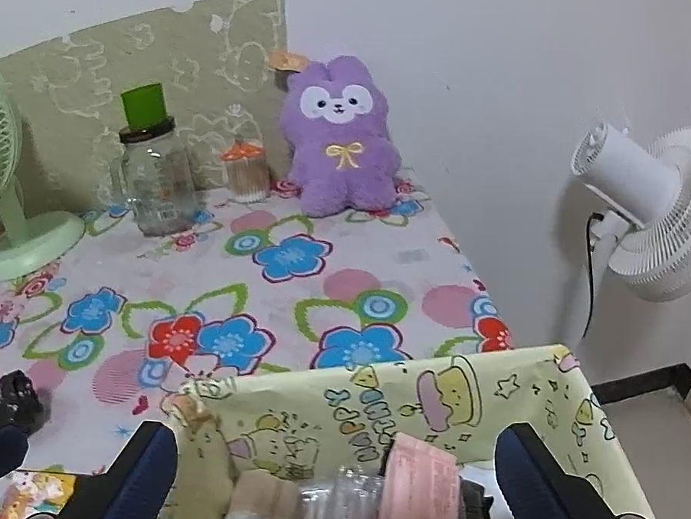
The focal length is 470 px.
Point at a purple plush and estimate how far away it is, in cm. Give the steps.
Position in the image: (345, 159)
Edge pixels: (290, 143), (386, 129)
Size in the image = √((386 - 290)² + (143 - 129)²) = 97 px
Actual size ≈ 12.1 cm
Depth = focal length × actual size / size in the image = 470 × 12.1 / 97 = 58.6 cm
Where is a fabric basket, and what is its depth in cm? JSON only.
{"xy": [302, 426], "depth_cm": 22.7}
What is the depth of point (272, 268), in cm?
47.9
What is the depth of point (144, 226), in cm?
55.7
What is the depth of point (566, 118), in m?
0.661
